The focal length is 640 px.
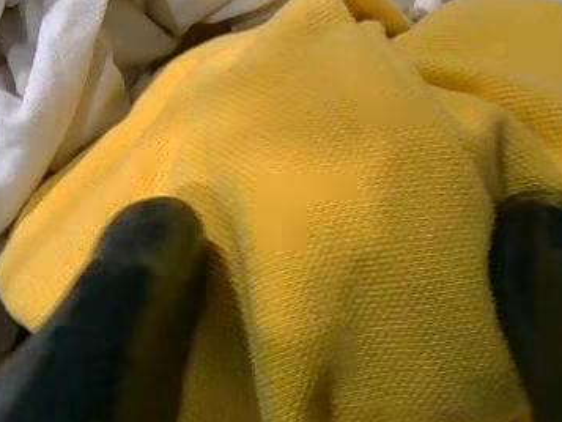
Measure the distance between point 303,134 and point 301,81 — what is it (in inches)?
0.61

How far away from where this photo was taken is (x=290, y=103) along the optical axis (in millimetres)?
100

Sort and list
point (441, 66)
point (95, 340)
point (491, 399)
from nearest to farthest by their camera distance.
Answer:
point (95, 340) < point (491, 399) < point (441, 66)

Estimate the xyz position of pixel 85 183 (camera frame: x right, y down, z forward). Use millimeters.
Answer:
(-44, -6, 149)

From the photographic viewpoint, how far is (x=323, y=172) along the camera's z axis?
0.293 feet

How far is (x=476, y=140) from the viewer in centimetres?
9.5

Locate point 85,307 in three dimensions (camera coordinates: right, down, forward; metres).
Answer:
(-0.022, 0.011, 0.073)

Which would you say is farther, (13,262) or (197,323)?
(13,262)

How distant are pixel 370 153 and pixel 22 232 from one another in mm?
102

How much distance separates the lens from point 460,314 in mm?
85

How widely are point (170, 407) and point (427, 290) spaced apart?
0.04m

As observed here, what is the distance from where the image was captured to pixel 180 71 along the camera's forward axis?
0.15 metres

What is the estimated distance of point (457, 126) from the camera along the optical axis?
0.10m

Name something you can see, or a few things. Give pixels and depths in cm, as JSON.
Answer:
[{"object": "yellow garment", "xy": [433, 230], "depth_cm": 8.5}]

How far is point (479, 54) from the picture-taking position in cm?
11.7

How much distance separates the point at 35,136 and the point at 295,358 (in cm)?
10.4

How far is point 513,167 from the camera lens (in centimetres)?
9.9
